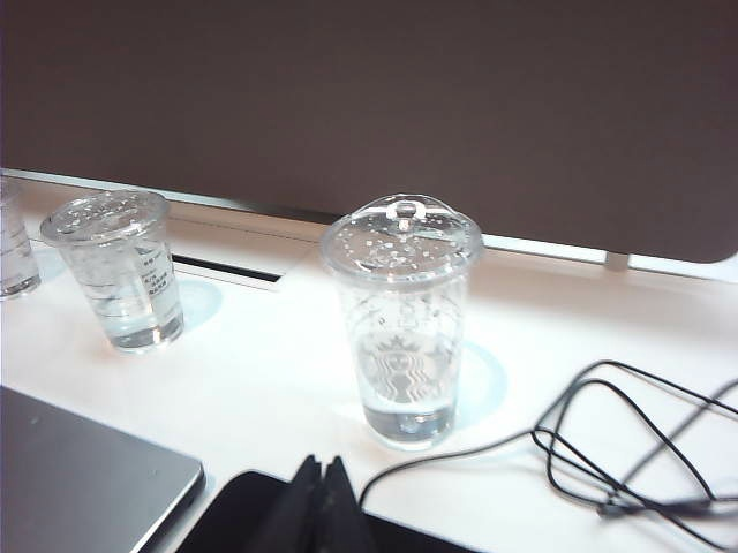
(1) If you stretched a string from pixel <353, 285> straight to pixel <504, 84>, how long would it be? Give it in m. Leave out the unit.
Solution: 0.282
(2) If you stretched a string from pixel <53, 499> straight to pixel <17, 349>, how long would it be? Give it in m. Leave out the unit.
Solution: 0.225
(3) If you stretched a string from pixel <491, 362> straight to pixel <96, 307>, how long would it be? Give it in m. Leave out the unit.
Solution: 0.332
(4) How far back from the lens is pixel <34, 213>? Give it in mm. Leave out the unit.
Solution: 761
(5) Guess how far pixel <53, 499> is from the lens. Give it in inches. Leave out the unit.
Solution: 12.4
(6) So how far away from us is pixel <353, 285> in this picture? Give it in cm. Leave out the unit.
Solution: 28.5
